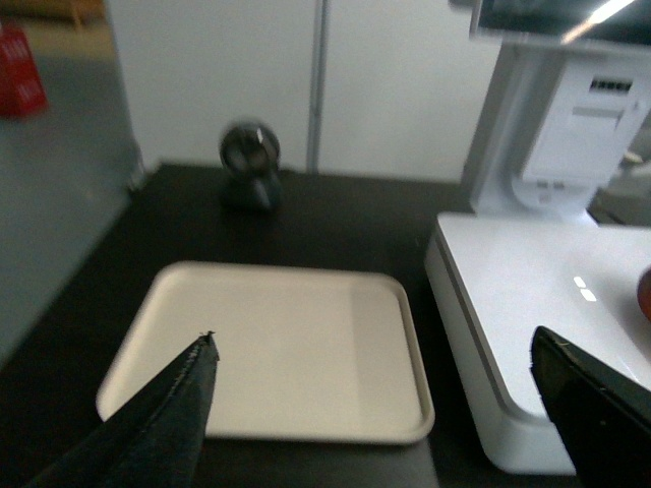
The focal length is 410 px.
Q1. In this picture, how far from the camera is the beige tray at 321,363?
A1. 42.2 cm

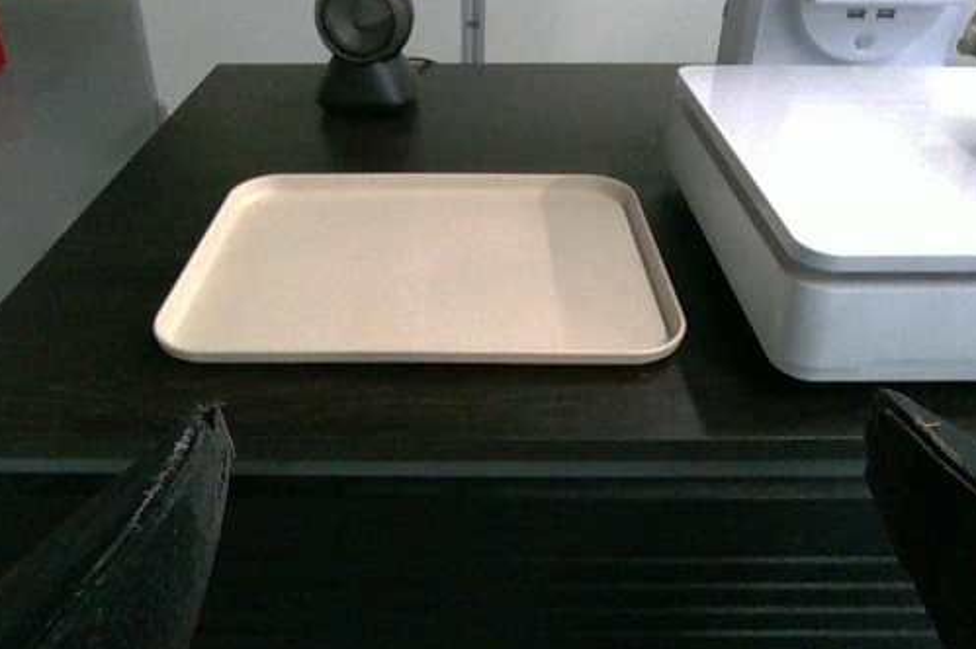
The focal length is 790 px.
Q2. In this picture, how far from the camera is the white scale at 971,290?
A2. 36.7 cm

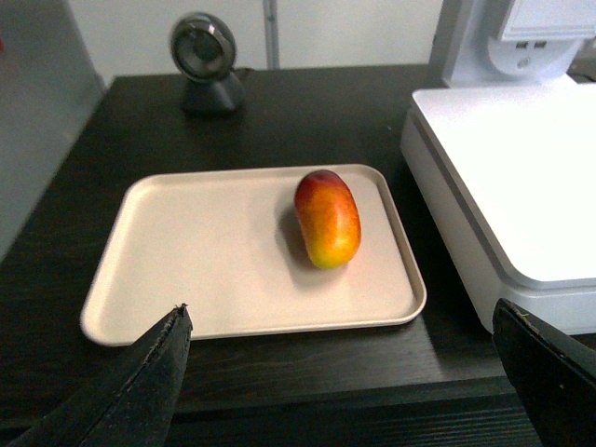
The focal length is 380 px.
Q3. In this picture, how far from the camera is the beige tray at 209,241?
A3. 39.3 cm

